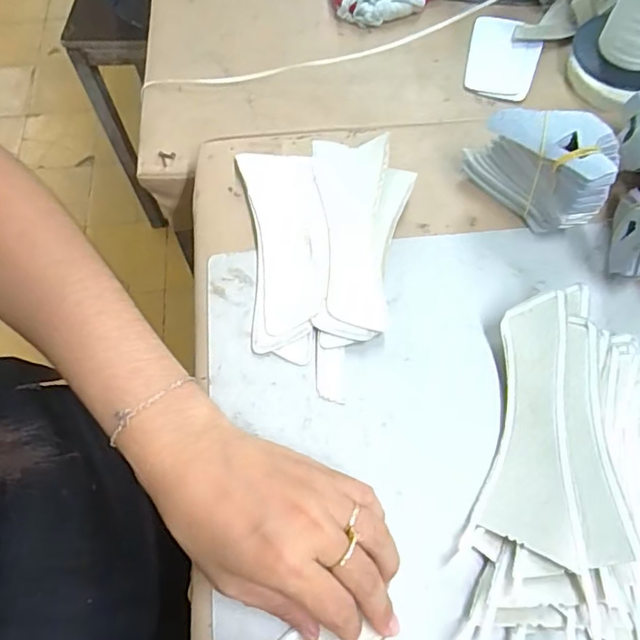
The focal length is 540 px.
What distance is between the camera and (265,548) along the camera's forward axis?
9.63 inches

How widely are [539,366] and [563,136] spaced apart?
0.493 feet

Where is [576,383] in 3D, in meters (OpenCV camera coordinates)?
(0.151, 0.038, 0.320)

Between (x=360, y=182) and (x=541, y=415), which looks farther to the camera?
(x=360, y=182)

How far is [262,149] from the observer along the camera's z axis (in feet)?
1.421

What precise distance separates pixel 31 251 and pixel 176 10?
15.31 inches

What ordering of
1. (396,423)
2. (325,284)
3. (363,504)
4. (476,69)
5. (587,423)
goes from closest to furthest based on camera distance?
1. (363,504)
2. (587,423)
3. (396,423)
4. (325,284)
5. (476,69)

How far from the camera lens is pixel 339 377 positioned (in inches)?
13.83

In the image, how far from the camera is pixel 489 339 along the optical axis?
0.366m

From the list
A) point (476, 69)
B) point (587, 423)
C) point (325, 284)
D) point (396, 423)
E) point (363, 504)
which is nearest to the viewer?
point (363, 504)

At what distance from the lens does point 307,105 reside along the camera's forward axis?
20.01 inches

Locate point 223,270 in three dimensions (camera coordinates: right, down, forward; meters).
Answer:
(-0.069, -0.036, 0.386)

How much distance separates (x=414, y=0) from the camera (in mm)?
546

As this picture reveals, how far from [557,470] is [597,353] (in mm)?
75

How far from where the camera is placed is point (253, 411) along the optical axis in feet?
1.128

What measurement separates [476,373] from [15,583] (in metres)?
0.292

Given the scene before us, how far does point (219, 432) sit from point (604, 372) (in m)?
0.227

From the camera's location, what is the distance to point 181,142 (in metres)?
0.477

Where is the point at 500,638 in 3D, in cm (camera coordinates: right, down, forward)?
(9.6, 16.9, 28.8)

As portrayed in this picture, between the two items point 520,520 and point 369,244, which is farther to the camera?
point 369,244

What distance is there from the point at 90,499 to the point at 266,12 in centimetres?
49.0

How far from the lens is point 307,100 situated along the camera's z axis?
0.510 metres
